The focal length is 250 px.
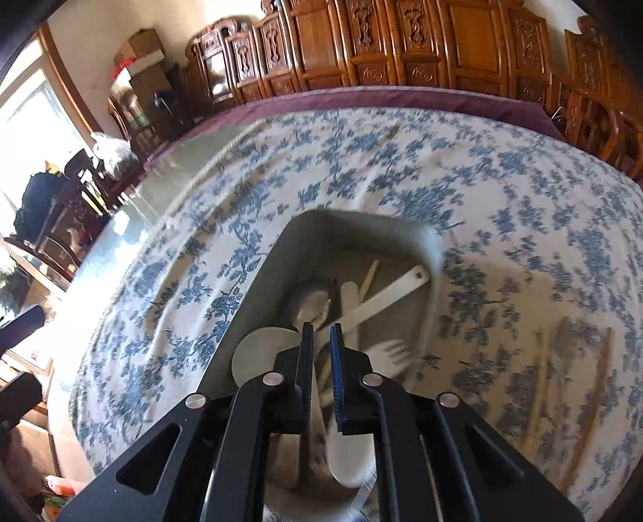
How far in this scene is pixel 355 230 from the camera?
0.660 feet

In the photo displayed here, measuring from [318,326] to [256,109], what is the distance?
1222 mm

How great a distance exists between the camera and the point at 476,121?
12.71 inches

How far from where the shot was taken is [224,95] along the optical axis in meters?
1.19

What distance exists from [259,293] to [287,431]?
0.12 meters

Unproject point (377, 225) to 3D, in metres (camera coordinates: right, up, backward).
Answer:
(0.045, 0.036, -0.186)

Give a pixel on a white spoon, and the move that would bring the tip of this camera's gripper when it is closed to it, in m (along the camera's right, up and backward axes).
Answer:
(345, 454), offset (0.014, -0.076, 0.008)

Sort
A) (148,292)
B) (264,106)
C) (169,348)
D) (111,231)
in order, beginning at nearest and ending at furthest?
(169,348) < (148,292) < (111,231) < (264,106)

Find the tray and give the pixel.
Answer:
[435,273]

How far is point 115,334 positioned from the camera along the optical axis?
26.7cm

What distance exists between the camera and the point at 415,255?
0.19 meters

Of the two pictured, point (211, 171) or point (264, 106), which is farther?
point (264, 106)

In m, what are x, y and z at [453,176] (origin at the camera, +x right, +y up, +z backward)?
(0.165, 0.117, -0.259)

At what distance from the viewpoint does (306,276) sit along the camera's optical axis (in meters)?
0.22

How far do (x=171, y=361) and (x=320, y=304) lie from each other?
0.18m

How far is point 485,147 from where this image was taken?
0.28 m

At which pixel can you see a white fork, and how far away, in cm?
[390,353], 16.1 cm

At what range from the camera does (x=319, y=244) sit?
0.22 metres

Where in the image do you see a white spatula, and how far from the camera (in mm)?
(385,297), 185 mm

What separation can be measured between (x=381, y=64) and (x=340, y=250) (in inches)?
41.30

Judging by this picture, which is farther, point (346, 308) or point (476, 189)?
point (476, 189)
